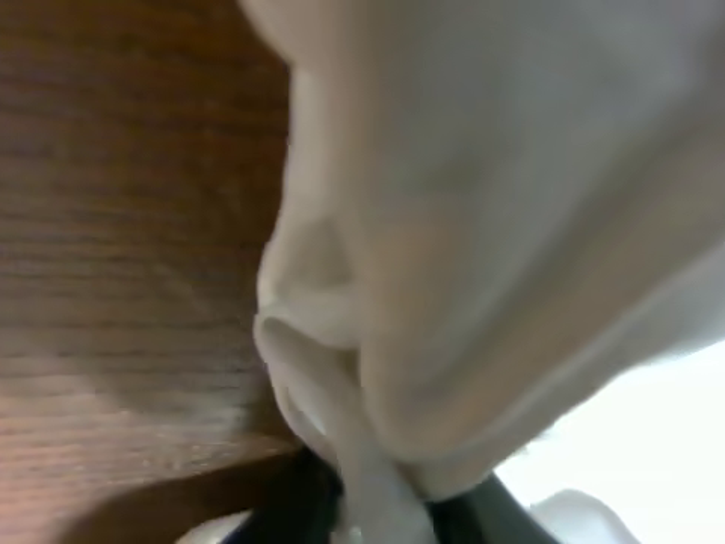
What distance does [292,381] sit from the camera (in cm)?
7.4

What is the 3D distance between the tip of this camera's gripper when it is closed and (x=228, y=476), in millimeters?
32

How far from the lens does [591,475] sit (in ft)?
0.349

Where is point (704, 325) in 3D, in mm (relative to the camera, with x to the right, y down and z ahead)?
(60, 9, 82)

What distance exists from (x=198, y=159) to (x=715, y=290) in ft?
0.279

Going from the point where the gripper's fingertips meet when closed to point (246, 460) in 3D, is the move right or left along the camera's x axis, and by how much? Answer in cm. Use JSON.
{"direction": "left", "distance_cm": 2.7}

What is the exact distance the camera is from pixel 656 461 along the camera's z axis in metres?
0.109

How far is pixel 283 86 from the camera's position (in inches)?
2.27

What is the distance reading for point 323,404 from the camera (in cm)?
7.4

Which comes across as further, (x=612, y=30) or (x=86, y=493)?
(x=86, y=493)

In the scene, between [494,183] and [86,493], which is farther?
[86,493]

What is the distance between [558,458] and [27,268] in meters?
0.099

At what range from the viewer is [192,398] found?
0.085m

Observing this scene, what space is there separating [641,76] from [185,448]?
0.311ft

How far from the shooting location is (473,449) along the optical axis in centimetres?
7.3

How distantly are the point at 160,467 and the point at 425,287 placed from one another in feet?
0.209

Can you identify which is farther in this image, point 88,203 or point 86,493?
point 86,493

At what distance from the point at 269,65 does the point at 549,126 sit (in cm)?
3.5

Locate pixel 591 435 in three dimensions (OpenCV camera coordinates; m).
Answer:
(0.047, 0.034, 0.098)

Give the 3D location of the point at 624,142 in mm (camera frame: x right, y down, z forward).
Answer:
(36, -18, 65)

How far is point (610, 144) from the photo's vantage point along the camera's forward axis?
0.213 ft

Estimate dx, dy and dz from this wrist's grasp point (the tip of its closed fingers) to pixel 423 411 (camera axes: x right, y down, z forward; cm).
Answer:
(0.5, -1.3, -2.1)

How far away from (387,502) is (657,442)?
0.232 ft

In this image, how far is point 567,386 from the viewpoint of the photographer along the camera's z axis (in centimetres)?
7.9
